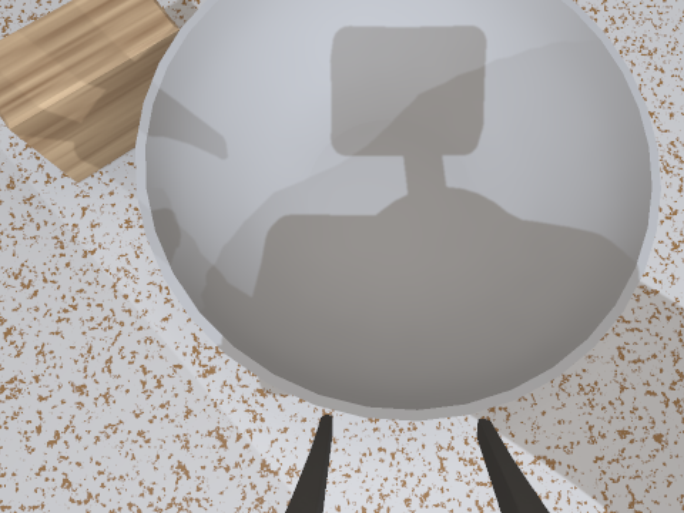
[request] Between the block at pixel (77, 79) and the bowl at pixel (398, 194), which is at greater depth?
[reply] the bowl
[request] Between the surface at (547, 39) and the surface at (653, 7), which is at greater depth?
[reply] the surface at (653, 7)
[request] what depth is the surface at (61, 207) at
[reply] 0.210 m
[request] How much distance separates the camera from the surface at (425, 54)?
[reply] 0.214 m
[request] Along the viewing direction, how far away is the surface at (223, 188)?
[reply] 0.195 m
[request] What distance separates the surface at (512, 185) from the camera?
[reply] 0.208 m
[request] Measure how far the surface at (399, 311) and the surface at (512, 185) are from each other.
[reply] 0.069 m
